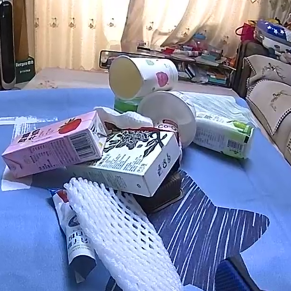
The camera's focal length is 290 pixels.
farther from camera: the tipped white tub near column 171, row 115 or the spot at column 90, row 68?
The spot at column 90, row 68
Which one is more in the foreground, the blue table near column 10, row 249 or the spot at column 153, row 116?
The blue table near column 10, row 249
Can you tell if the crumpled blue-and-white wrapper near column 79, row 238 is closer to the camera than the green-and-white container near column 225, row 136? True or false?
True
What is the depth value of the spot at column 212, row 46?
~284.5 cm
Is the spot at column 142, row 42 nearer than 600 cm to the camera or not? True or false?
True
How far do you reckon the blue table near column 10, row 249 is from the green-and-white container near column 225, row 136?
~33.9 cm
